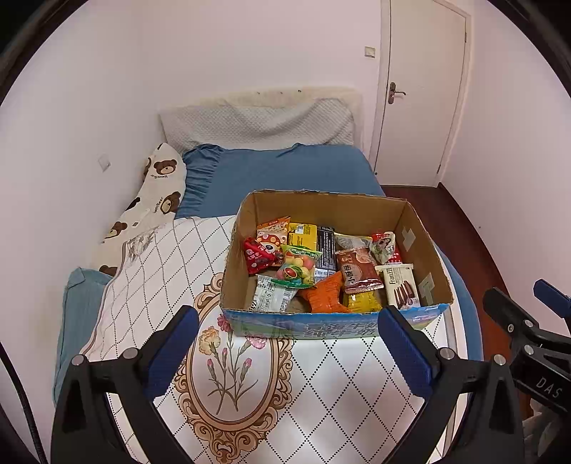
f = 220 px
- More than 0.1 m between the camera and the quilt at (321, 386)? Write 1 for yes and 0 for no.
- 1
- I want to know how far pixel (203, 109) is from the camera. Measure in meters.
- roughly 1.315 m
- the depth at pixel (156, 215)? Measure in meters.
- roughly 1.048 m
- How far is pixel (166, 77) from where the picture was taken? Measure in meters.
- roughly 1.074 m
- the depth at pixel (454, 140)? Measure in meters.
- roughly 1.521 m
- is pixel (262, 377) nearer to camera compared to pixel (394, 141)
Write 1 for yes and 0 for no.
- 1
